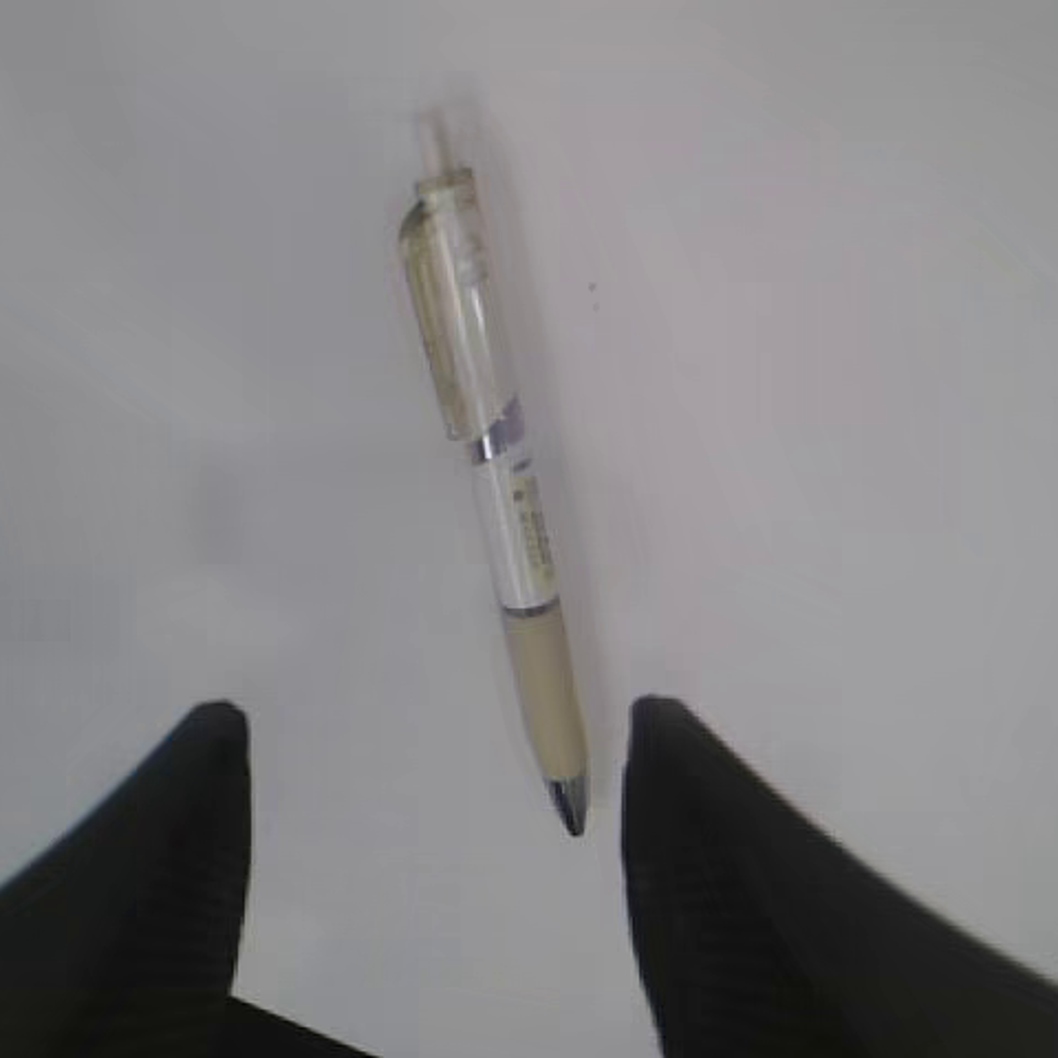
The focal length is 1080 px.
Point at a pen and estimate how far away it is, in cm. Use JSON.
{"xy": [441, 232], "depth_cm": 19.3}
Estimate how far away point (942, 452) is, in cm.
21.8
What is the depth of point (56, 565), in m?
0.214
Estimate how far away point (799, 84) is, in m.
0.198
